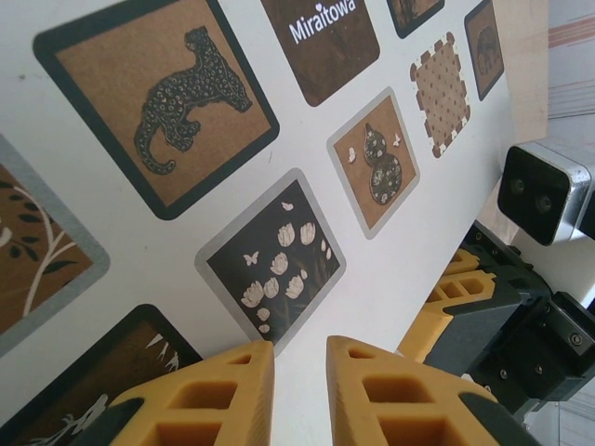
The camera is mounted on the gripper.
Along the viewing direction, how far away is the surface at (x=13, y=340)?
6.0 centimetres
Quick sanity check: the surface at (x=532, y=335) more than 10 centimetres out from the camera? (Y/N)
Y
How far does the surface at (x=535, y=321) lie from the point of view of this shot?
18.3 centimetres
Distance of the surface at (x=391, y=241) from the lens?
13.0 centimetres
